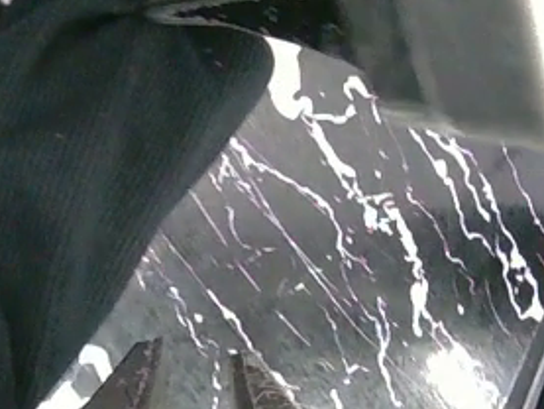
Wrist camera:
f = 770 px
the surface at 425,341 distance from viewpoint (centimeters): 30.8
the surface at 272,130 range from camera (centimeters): 26.1
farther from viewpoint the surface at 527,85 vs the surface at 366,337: surface at 366,337
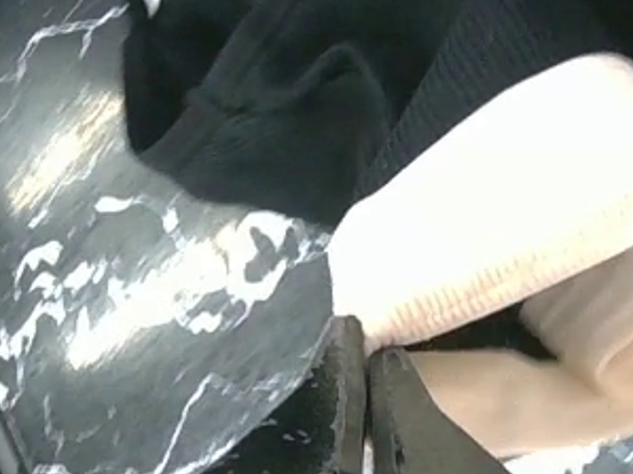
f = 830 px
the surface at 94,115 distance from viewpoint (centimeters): 31.4
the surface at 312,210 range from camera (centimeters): 23.7
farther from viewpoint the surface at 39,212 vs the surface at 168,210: surface at 39,212
